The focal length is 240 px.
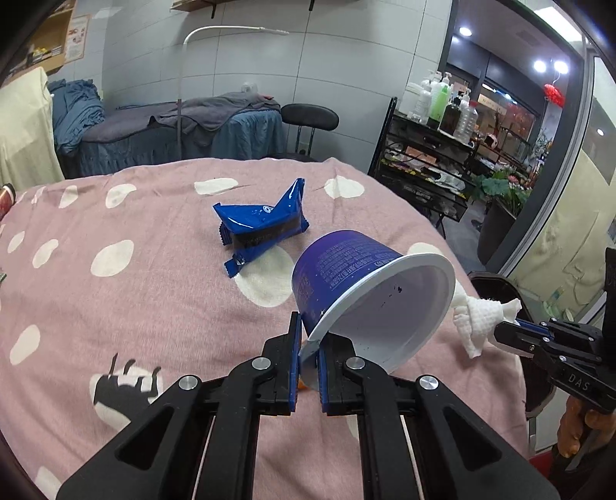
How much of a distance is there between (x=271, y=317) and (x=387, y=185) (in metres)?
0.64

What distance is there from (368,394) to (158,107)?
1719 millimetres

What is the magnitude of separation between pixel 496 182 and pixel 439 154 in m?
1.49

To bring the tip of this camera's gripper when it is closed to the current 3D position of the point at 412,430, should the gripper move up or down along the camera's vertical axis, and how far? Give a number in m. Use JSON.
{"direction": "down", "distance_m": 0.022}

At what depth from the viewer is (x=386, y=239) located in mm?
280

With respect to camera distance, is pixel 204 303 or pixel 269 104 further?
pixel 269 104

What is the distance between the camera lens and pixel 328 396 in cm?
6.6

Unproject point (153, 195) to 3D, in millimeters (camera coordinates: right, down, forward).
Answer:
(-248, -101, 309)

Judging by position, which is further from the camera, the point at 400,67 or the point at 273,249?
the point at 400,67

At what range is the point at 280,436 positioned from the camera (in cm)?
12.3

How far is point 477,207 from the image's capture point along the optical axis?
2833mm

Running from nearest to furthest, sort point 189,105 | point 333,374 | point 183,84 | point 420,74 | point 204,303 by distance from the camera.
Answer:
point 333,374, point 204,303, point 189,105, point 420,74, point 183,84

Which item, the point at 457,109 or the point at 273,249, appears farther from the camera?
the point at 457,109

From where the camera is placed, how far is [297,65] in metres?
1.00

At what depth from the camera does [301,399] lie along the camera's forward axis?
0.524 ft

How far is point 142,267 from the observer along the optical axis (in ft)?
0.70

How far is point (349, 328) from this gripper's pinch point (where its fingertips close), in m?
0.03

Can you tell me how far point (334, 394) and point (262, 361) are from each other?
0.094ft

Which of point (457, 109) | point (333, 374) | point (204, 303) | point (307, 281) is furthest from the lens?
point (457, 109)

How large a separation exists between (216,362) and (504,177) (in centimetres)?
255.3

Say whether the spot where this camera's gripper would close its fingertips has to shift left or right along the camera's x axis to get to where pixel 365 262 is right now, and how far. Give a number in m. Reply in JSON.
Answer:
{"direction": "right", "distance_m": 0.023}

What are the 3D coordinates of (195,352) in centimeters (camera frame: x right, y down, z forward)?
(-9.1, 7.5, 16.3)

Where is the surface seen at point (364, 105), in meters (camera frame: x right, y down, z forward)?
(0.301, -0.830, 1.065)

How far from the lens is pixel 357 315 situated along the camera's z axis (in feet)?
0.47

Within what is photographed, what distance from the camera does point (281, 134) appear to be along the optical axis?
1131 millimetres

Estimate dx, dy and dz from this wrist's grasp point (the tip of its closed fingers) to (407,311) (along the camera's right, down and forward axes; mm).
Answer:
(62, -2, 5)

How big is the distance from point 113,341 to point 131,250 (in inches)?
4.95
